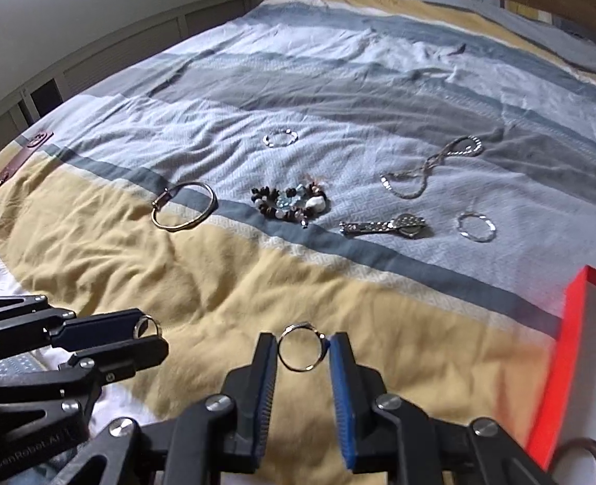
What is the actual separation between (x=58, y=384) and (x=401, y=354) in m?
0.20

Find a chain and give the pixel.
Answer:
(428,164)

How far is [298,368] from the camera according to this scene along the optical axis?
0.19m

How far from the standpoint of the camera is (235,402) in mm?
77

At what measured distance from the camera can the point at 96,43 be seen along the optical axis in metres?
1.01

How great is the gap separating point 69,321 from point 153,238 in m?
0.15

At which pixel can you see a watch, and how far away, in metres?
(384, 226), 0.269 metres

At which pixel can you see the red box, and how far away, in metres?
(570, 356), 0.147 metres

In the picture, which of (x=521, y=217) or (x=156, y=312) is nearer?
(x=156, y=312)

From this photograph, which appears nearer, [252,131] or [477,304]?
[477,304]

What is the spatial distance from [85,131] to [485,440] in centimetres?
63.1

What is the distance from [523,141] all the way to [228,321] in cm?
44.6

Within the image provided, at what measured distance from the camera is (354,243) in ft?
0.85

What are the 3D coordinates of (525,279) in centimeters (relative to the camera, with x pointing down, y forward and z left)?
(2.9, 22.1, -19.3)

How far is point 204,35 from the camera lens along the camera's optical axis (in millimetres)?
845

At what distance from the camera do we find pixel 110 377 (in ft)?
0.40

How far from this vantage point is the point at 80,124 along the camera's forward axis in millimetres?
488

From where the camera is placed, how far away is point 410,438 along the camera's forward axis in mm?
61

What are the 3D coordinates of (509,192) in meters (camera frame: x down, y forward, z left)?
(-0.058, 0.293, -0.230)

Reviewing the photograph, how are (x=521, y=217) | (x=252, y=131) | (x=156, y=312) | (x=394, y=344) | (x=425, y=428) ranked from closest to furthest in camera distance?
(x=425, y=428)
(x=394, y=344)
(x=156, y=312)
(x=521, y=217)
(x=252, y=131)
